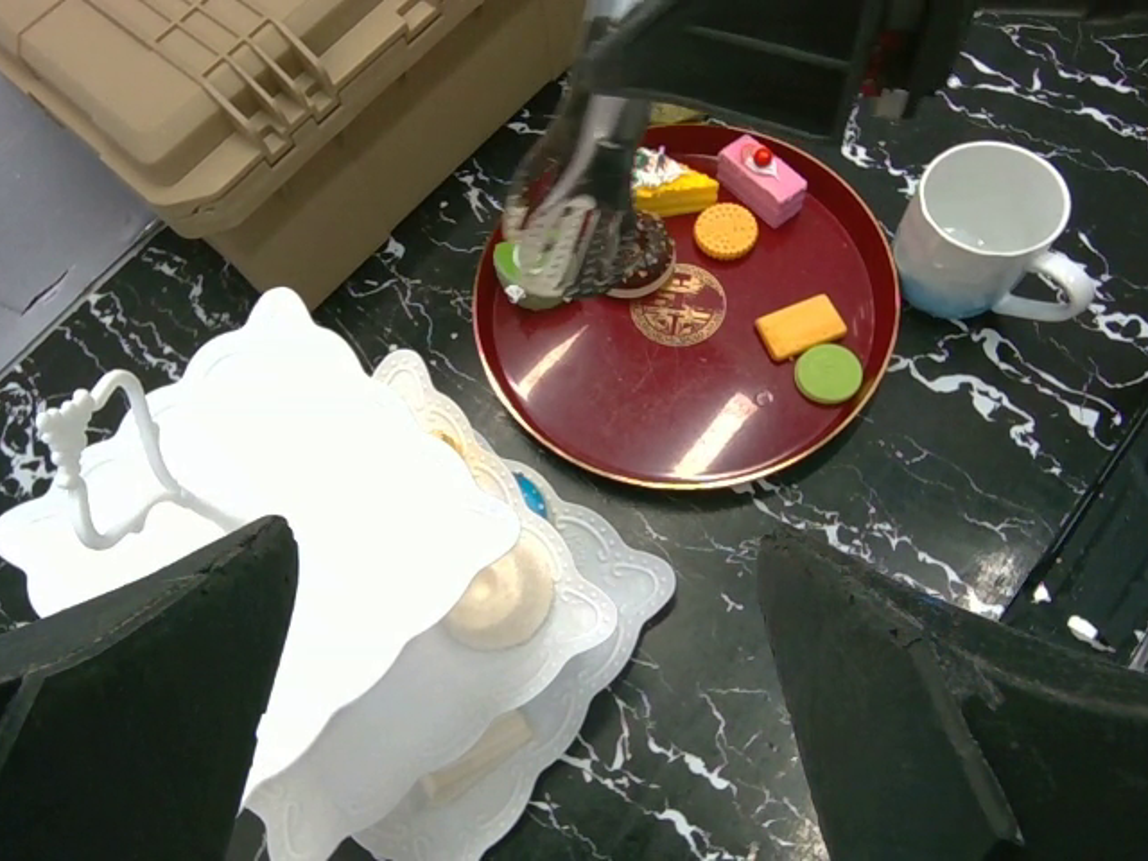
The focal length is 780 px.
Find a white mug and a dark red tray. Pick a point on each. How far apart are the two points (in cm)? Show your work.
White mug: at (985, 216), depth ~ 51.7 cm
Dark red tray: at (643, 384), depth ~ 56.0 cm
Gap in the image plane ~ 25.1 cm
Depth gap = 56.0 - 51.7 = 4.3 cm
Distance = sqrt(gap in the image plane**2 + depth gap**2) = sqrt(25.1**2 + 4.3**2) = 25.5 cm
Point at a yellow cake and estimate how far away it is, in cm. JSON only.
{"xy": [675, 189], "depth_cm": 58.0}
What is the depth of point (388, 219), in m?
0.614
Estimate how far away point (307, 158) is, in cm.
47.8
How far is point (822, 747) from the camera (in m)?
0.116
